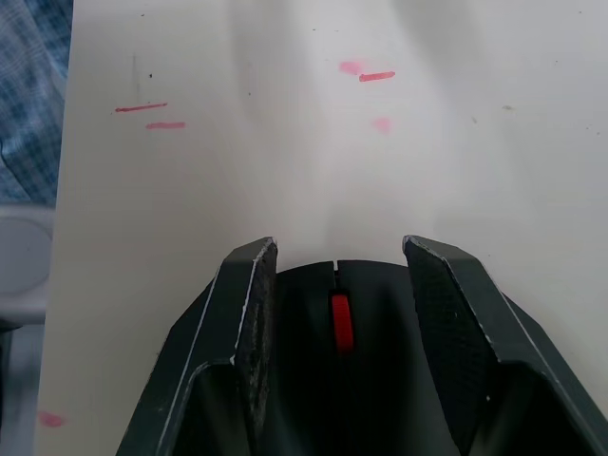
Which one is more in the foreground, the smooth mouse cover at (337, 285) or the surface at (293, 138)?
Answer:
the smooth mouse cover at (337, 285)
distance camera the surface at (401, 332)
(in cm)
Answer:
about 9.6 centimetres
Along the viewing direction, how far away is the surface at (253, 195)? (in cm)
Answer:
about 14.0 centimetres
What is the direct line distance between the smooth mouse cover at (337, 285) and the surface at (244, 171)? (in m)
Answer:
about 0.062 metres
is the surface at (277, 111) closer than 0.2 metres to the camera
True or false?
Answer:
true
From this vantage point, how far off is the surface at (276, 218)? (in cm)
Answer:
about 13.6 centimetres
